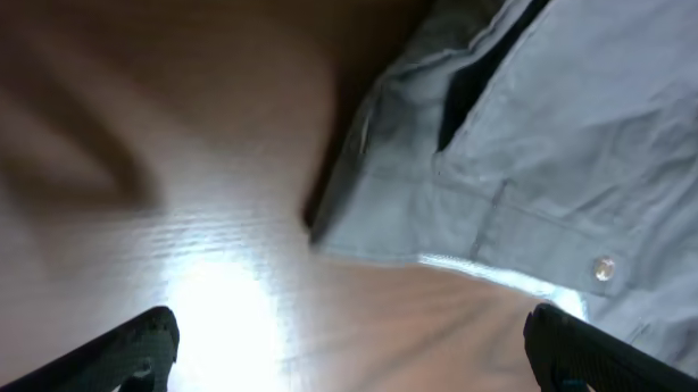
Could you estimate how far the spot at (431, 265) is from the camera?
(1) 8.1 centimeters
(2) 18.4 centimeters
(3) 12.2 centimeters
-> 2
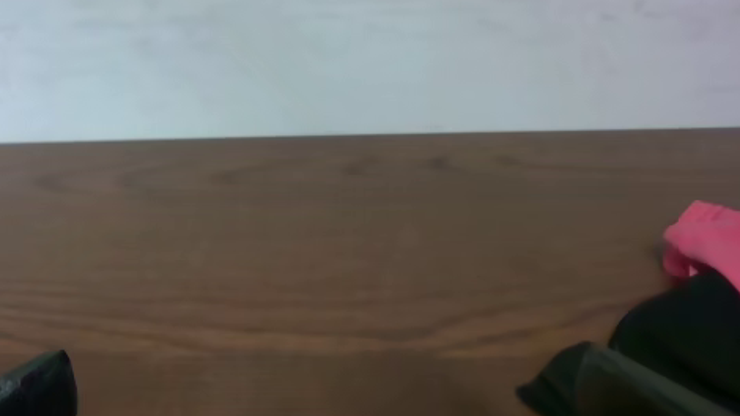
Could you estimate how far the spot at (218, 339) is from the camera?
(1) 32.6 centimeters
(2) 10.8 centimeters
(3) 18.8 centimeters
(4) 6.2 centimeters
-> 1
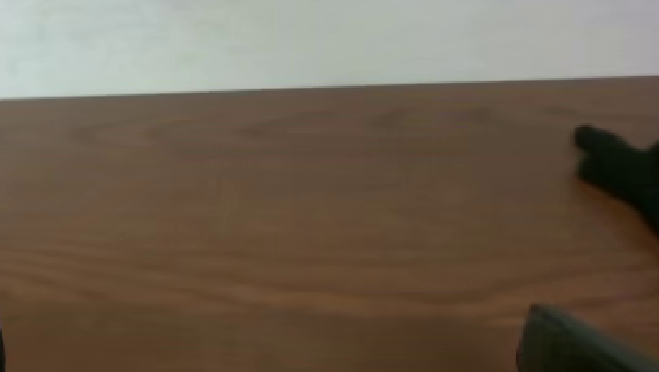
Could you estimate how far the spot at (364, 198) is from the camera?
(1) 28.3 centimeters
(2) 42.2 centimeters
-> 2
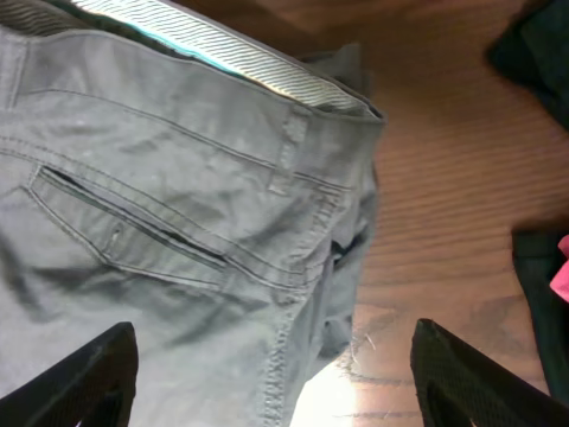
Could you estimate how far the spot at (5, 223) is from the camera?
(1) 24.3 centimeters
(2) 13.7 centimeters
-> 1
